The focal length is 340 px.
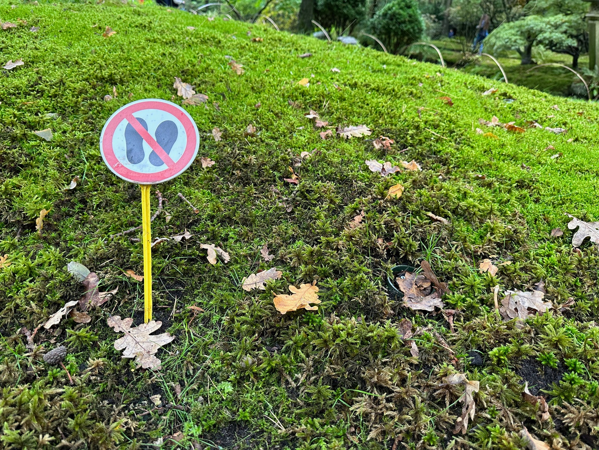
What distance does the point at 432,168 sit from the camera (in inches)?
131

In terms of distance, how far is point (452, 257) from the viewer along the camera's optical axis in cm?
253

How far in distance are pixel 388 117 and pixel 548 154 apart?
1705 mm

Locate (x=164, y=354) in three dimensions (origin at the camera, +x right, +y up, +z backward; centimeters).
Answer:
(-79, -76, -200)

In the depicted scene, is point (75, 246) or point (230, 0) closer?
point (75, 246)

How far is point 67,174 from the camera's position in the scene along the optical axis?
2.91m

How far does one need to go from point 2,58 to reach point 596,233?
20.3ft

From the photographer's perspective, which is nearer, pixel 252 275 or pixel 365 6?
pixel 252 275

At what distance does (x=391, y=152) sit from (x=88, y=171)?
280 centimetres

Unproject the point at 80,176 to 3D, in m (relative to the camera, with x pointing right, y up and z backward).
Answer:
(-1.87, 0.42, -2.93)

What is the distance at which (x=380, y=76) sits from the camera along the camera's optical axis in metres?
4.84

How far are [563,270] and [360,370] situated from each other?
1.72 m

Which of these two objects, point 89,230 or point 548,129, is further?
point 548,129

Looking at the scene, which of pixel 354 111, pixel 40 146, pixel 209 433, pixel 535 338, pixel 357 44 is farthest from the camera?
pixel 357 44

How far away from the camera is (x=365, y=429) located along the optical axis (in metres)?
1.72

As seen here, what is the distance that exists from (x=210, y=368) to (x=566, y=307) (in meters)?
2.29

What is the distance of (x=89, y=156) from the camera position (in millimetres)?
3072

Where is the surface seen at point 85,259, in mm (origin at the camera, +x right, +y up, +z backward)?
(-1475, -239, -2365)

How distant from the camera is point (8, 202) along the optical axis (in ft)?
8.71

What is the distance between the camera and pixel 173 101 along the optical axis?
12.3 feet

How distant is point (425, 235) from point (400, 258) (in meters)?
0.30

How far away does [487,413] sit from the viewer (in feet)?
5.72

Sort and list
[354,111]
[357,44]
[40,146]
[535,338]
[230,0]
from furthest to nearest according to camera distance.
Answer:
[230,0] > [357,44] > [354,111] > [40,146] > [535,338]
